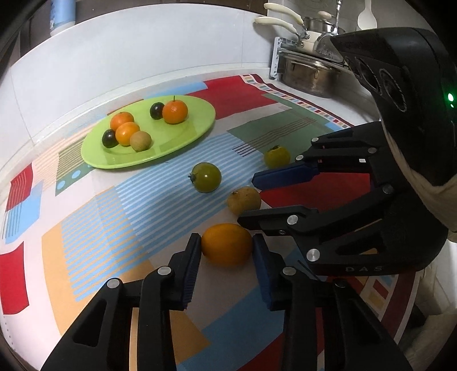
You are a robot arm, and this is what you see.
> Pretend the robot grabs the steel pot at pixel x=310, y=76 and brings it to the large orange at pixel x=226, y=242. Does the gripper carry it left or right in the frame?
Left
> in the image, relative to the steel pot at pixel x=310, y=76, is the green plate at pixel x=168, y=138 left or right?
Left
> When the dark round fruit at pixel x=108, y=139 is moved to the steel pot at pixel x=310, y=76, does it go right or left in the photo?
Right
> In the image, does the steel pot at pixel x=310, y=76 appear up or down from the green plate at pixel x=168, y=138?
Up
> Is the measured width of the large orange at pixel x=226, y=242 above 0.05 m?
Nope
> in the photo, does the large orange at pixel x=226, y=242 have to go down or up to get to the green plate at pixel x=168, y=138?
Up
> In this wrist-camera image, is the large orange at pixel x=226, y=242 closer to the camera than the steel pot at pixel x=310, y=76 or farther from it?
Closer
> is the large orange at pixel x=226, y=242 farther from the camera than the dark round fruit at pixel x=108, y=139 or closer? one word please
Closer
